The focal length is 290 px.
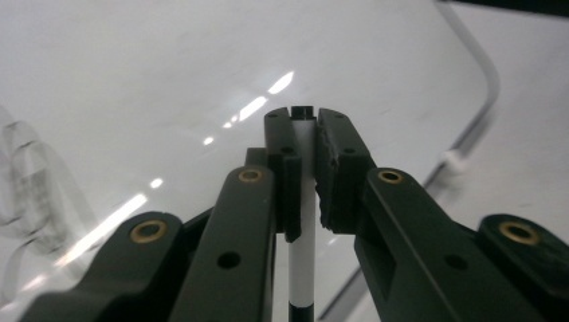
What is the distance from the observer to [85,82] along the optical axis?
168mm

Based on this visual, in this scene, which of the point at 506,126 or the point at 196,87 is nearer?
the point at 196,87

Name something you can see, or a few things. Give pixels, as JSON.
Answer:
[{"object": "slim marker", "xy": [303, 269]}]

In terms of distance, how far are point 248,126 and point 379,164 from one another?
0.100 meters

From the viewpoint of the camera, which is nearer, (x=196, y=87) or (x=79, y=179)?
(x=79, y=179)

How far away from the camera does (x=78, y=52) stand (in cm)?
17.0

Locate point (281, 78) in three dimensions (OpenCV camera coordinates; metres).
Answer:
(-0.002, -0.058, 0.204)

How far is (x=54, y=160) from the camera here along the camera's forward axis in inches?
6.19

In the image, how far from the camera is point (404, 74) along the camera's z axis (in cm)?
24.0

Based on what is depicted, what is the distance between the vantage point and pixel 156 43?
0.182 metres

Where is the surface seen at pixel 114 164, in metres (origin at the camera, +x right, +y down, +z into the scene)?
(-0.096, 0.002, 0.163)

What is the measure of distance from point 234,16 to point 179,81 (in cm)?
6.2

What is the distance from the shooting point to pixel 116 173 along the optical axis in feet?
0.533

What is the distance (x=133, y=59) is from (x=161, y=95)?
0.028 meters

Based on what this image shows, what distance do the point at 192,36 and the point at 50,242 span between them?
14.4 cm

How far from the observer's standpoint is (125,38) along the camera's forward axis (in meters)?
0.178

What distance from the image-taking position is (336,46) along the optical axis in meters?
0.223

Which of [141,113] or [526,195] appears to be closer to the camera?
[141,113]
